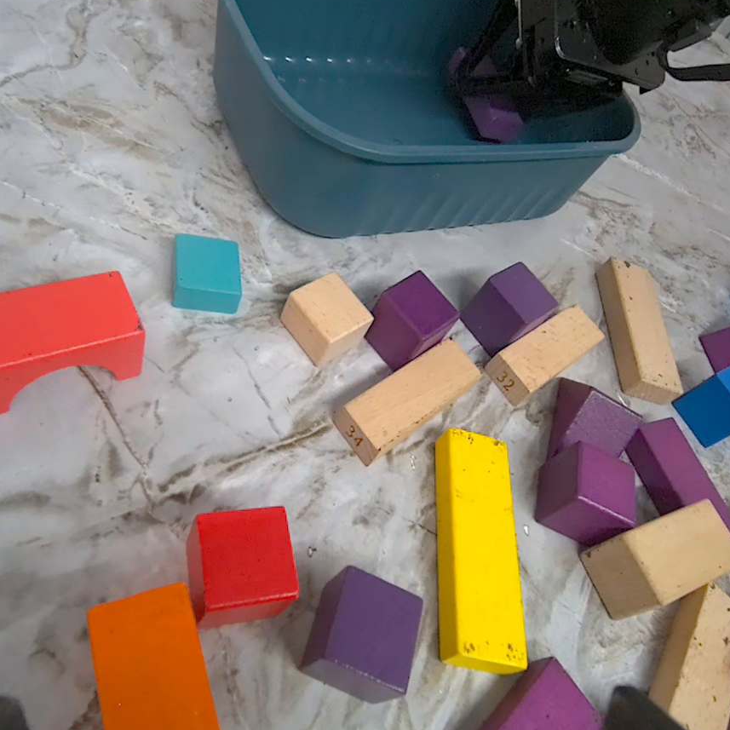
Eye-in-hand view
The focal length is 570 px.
**Question:** Which side of the purple cube seen at (368,616), right or left in the camera view, faces away from the light blue block seen at (204,257)?
**Answer:** Right

**Question:** Which is horizontally closer to the image's left edge, the purple cube seen at (368,616) or the light blue block seen at (204,257)?
**Answer:** The light blue block

**Question:** Counting pixel rows from the top of the image, which of the light blue block seen at (204,257) or the purple cube seen at (368,616) has the lower row index?
**Answer:** The light blue block

